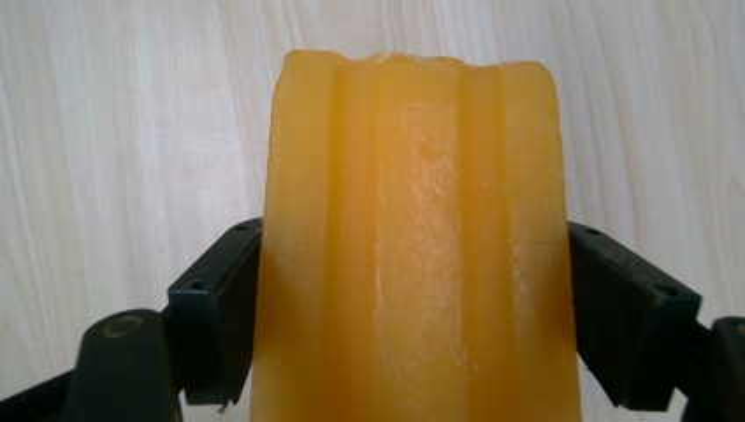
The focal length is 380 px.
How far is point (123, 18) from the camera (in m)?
0.183
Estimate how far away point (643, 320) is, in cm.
6.4
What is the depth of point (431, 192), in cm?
7.9
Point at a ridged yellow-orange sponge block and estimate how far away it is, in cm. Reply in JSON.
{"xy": [415, 315], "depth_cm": 7.6}
